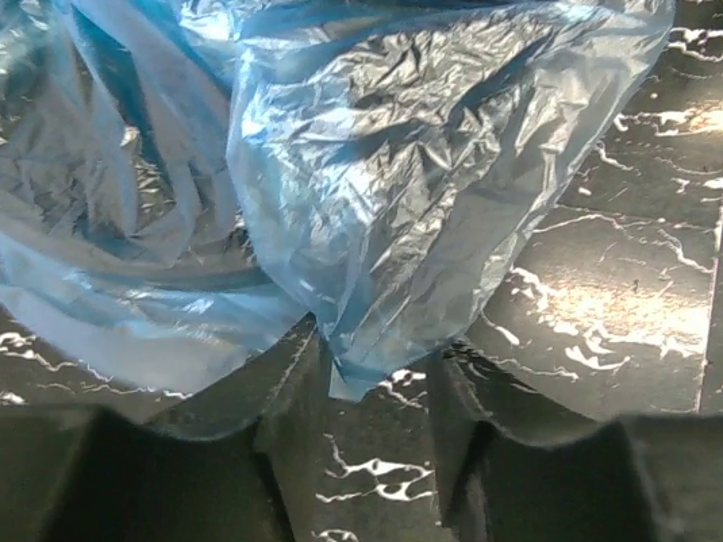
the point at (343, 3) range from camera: 11.6 cm
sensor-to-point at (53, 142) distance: 16.1 cm
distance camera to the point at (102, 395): 45.1 cm
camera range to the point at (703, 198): 34.9 cm
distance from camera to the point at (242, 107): 11.2 cm
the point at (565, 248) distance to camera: 36.9 cm
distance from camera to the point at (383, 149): 10.5 cm
